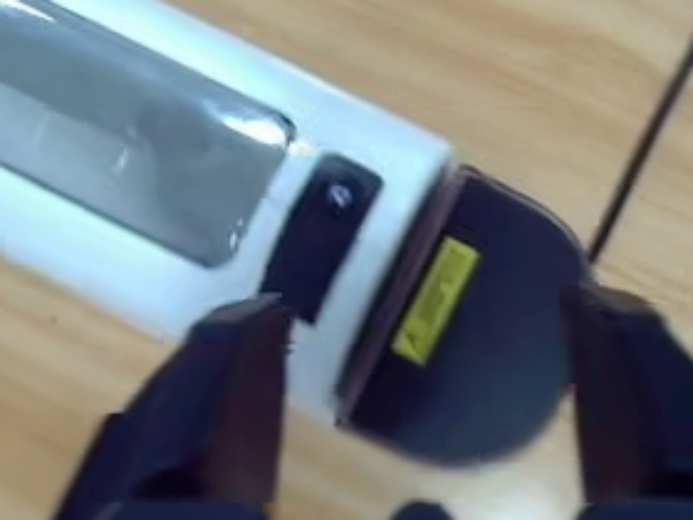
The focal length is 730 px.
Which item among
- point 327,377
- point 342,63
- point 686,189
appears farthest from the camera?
point 342,63

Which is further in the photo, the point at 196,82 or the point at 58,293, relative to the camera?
the point at 58,293

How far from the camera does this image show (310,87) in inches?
9.43

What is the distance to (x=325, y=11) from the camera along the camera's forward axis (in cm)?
46.4

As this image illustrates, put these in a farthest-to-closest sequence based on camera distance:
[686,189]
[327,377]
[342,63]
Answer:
[342,63]
[686,189]
[327,377]

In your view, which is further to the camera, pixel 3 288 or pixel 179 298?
pixel 3 288

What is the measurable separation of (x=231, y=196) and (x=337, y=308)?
0.04m

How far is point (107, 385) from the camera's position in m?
0.43

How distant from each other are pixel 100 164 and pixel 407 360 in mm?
114

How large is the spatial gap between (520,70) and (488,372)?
253mm

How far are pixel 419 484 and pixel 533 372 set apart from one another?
0.597 ft

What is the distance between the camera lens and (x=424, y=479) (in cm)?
40.7

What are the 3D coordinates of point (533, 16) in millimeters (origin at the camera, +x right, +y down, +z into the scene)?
(113, -146, 451)

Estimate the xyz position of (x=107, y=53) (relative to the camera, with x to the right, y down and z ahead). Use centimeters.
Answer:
(-6.9, -6.0, 23.1)

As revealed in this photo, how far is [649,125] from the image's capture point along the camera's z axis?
0.43 metres

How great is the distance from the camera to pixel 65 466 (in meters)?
0.43

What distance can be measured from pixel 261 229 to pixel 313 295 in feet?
0.08

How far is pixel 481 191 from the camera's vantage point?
0.26m

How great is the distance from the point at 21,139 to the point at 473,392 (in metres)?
0.16

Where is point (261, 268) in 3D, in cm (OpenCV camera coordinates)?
(-2.4, 0.3, 21.4)

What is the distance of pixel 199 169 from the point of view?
0.721 feet

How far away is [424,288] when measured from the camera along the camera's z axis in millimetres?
258
